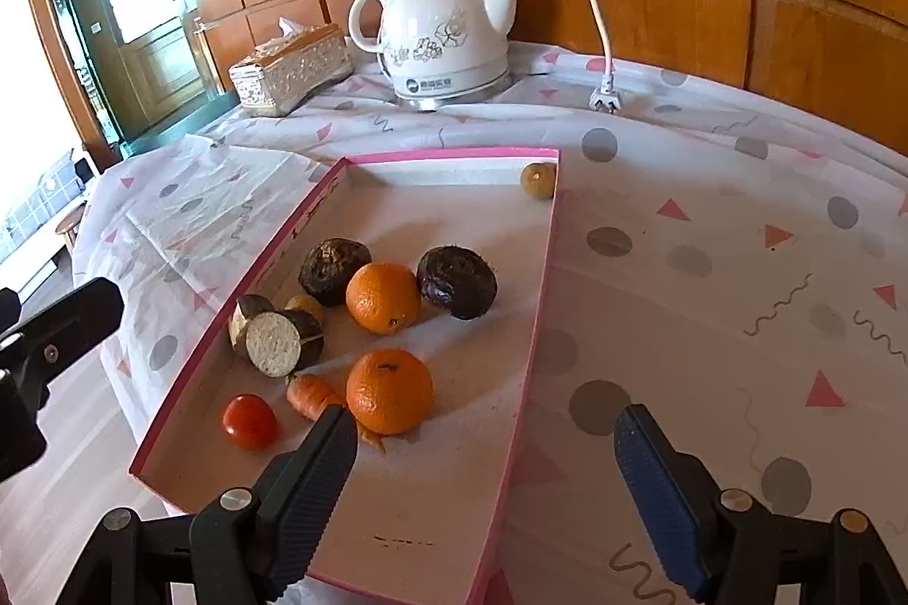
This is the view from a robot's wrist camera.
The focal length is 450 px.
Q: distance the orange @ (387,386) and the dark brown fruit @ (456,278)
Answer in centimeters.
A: Around 7.2 cm
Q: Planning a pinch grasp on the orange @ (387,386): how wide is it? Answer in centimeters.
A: Around 3.8 cm
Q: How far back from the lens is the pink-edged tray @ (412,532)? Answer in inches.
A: Around 6.5 in
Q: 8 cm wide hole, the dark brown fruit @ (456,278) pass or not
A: Yes
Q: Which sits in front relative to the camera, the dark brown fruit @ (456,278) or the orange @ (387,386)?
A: The orange
